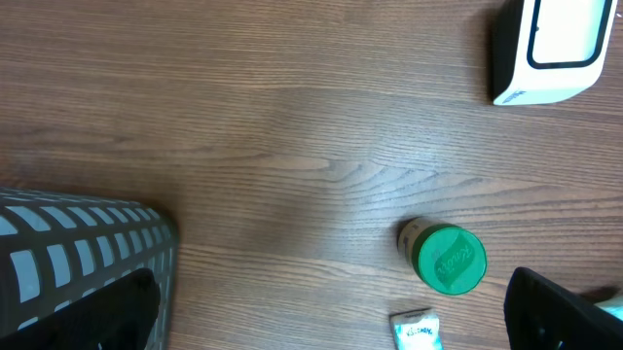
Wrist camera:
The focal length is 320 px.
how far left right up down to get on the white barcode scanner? 9.3 inches right, 2.5 inches up
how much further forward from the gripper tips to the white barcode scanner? 10.6 inches
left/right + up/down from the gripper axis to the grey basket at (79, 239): 5.9 inches left, 2.1 inches down
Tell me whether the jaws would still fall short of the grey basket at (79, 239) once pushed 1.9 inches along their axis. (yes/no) yes
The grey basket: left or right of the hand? left
